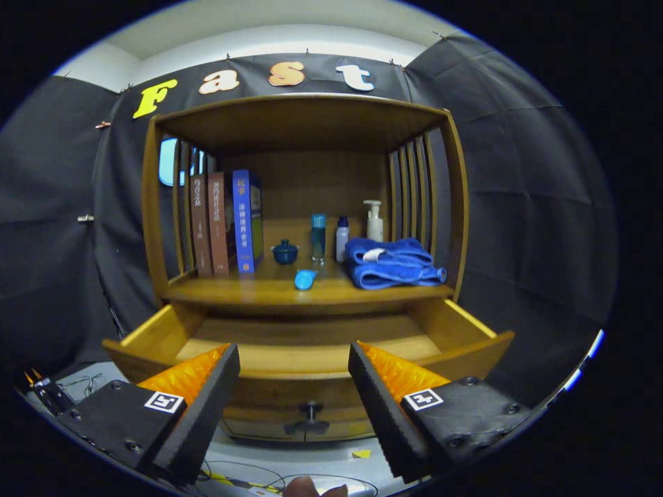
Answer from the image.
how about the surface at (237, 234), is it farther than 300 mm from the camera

yes

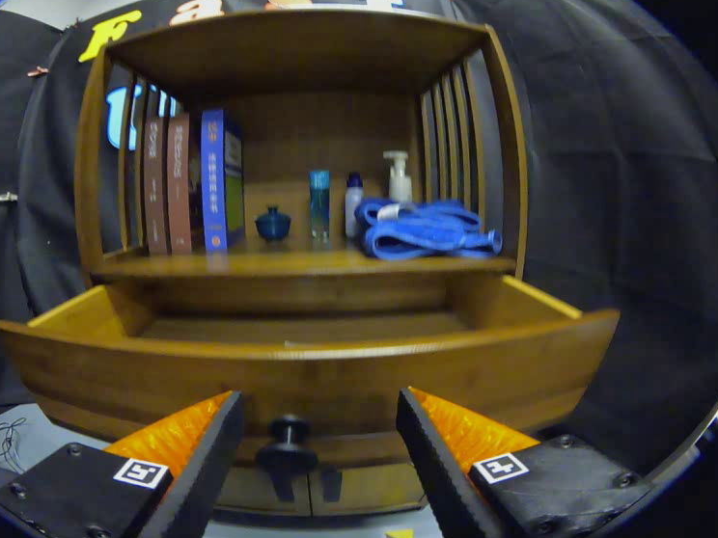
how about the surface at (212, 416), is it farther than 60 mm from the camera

yes

